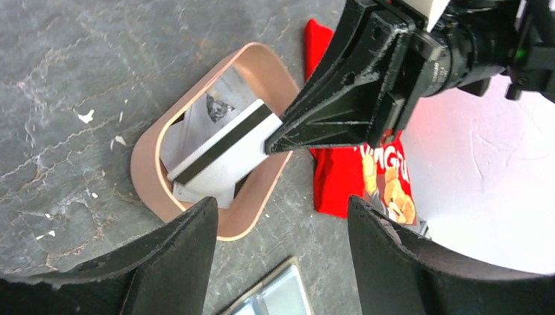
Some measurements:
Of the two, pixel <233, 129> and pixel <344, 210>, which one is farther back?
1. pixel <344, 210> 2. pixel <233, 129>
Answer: 1
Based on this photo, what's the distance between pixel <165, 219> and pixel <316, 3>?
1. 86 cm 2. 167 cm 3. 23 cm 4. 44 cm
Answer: 4
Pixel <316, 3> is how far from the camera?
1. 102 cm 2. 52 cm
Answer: 2
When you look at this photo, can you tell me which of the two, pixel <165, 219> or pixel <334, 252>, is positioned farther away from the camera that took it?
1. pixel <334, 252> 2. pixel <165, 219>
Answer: 1
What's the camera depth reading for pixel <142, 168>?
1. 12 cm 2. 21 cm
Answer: 2
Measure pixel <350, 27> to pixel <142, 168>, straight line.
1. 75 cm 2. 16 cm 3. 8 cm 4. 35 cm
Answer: 2
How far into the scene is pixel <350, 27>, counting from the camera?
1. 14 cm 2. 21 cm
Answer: 2
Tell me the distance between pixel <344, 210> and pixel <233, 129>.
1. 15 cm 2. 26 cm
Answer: 2
